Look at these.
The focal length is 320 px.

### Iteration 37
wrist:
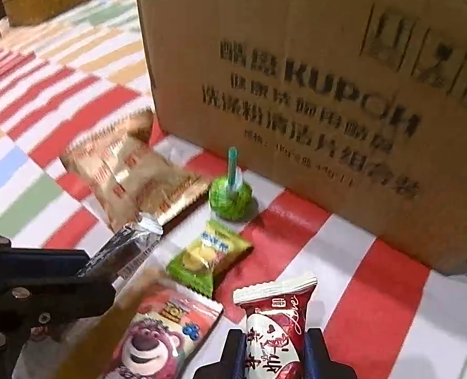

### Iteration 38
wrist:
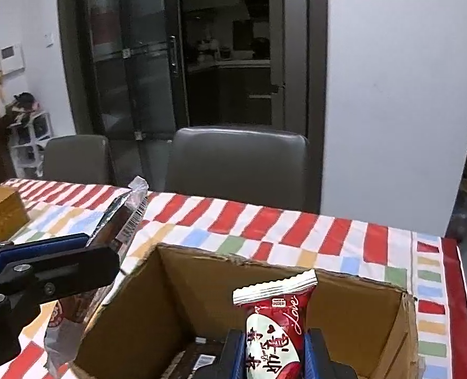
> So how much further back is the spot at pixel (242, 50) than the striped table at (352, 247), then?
3.113m
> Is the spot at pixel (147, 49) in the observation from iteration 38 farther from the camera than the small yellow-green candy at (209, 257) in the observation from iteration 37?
Yes
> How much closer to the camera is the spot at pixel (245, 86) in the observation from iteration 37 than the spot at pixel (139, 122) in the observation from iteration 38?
1.709m
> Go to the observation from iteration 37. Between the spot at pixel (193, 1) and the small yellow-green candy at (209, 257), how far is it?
0.134m
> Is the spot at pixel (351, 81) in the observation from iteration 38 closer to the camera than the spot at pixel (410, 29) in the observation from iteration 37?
No
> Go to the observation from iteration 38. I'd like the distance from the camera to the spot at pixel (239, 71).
3.393m
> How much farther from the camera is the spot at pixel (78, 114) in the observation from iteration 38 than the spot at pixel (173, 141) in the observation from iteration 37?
1.694m
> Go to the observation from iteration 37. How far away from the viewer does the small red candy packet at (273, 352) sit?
0.100m
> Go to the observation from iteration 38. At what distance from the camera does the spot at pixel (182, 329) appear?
0.351m
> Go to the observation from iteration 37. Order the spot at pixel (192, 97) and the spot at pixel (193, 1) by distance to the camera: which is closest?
The spot at pixel (193, 1)
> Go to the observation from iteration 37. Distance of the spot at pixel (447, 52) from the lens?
0.091m
